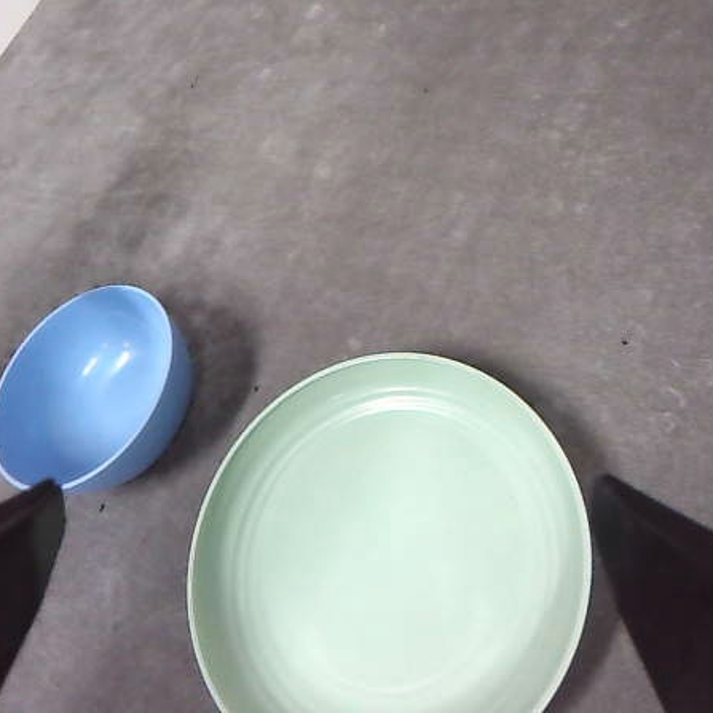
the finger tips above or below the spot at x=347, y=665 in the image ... Above.
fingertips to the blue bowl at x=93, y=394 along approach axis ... 13 inches.
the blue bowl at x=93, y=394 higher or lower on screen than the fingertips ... Higher.
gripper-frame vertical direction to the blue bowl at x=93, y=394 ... Move down.
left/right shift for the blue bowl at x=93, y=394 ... Left: 6 inches.
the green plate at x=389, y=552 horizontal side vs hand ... Right.
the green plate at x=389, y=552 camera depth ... 14 inches.
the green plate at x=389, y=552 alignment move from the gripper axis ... Right: 1 inch / down: 6 inches.
